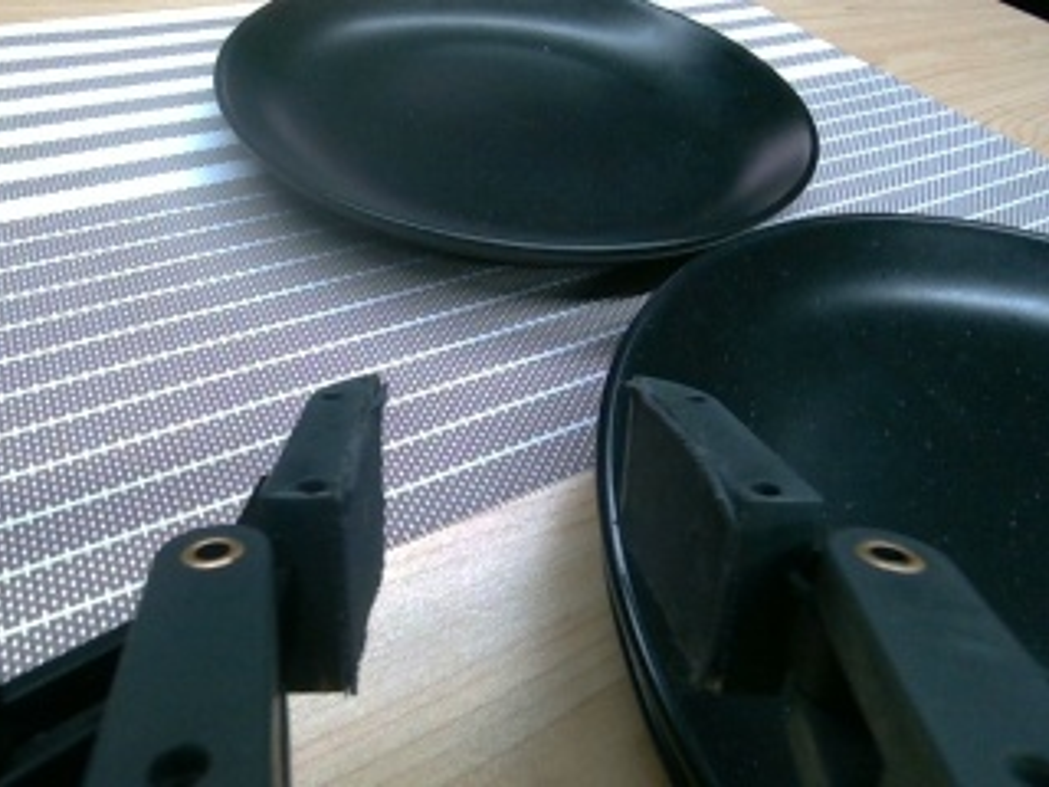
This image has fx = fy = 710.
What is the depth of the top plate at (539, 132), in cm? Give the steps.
Actual span ≈ 19.7 cm
Edge pixels: (237, 132), (814, 132)
Apparent span = 814 − 237 = 577 px
Depth = focal length × actual span ÷ apparent span = 710 × 19.7 ÷ 577 = 24.2 cm
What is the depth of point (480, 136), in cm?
26.3
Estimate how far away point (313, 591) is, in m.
0.08
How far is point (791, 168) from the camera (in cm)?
23.4
